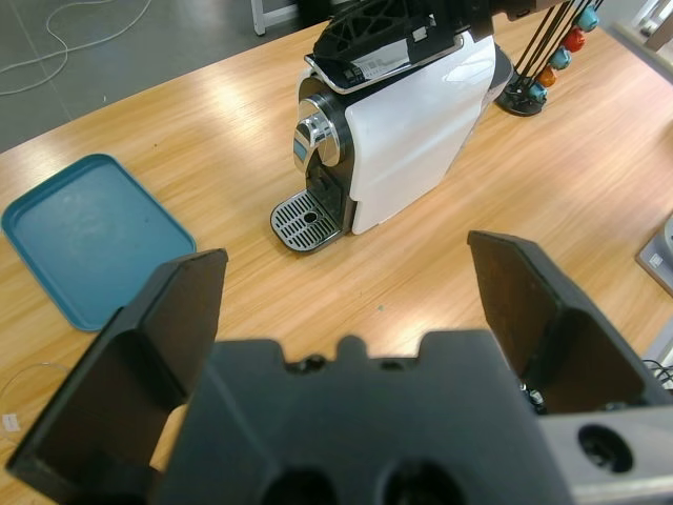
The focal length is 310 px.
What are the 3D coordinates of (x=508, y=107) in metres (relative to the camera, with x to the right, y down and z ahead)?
(0.305, -0.306, 0.576)

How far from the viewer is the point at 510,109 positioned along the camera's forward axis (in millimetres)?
576

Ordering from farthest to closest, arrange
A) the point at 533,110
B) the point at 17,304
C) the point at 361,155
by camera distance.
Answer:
the point at 533,110 > the point at 17,304 > the point at 361,155

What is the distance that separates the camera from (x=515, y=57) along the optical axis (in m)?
0.64

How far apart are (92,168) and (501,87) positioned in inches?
22.22

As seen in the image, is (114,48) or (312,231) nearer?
(312,231)

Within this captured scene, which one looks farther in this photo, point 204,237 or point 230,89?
point 230,89

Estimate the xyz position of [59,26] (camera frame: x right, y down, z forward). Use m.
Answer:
(-1.527, -1.321, 1.579)

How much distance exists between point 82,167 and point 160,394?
1.724 ft

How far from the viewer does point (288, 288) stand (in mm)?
422

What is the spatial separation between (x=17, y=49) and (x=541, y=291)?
2.53m

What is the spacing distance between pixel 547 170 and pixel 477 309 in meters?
0.30

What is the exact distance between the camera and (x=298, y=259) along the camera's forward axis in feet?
1.44

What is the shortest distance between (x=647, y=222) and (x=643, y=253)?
2.94 inches

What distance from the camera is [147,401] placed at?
0.255ft

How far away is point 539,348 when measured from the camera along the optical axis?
0.08 metres

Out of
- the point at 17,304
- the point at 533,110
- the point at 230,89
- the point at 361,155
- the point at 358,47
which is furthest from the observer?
the point at 533,110

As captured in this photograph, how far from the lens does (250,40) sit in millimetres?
1659

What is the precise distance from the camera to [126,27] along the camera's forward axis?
5.279 ft

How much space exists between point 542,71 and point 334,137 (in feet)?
1.56

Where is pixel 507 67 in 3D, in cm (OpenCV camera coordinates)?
(19.7, -24.6, 37.2)

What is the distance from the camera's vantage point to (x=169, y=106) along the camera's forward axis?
50.8 cm

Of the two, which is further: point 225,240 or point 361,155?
point 225,240
